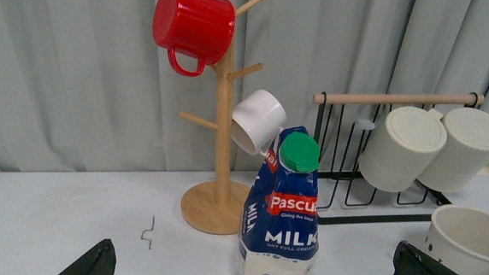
How far must the end effector travel sideways and vertically to aim directly at the red mug @ x=193, y=21?
A: left by 3 cm / up by 3 cm
B: left by 3 cm / down by 3 cm
C: right by 3 cm / down by 3 cm
D: right by 3 cm / up by 3 cm
A
Is the gripper pointing at the small white mug @ x=260, y=115 tightly enough, meaning within 4 cm?
A: No
B: Yes
A
From the jaws, how far left or right is the green cap?
A: right by 6 cm
B: left by 6 cm
A
In the left-right direction, how far is the cup @ x=403, y=144 from the fingers?
A: right by 22 cm
B: left by 22 cm
A
For the next grasp on the wooden mug tree, shift left or shift right?
A: right
B: left
B
